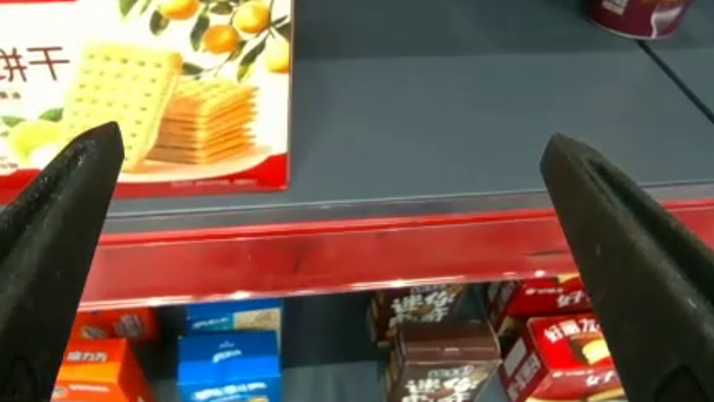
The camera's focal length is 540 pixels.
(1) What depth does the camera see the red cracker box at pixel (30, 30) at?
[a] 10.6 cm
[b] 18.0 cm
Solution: b
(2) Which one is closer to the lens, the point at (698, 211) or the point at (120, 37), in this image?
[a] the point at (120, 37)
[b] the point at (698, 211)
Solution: a
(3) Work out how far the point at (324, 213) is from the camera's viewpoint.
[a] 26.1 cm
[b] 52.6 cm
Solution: a
